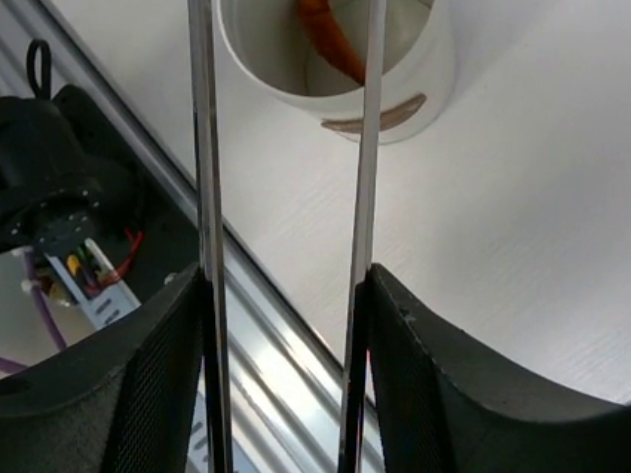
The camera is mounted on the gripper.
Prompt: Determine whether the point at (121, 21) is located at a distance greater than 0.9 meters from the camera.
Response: no

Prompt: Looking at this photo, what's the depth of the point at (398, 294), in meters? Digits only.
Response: 0.128

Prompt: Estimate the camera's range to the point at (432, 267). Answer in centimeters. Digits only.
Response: 39.2

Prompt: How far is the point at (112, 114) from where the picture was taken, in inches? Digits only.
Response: 17.8

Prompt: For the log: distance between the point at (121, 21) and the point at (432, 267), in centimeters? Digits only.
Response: 31.1

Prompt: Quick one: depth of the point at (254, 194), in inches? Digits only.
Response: 16.8

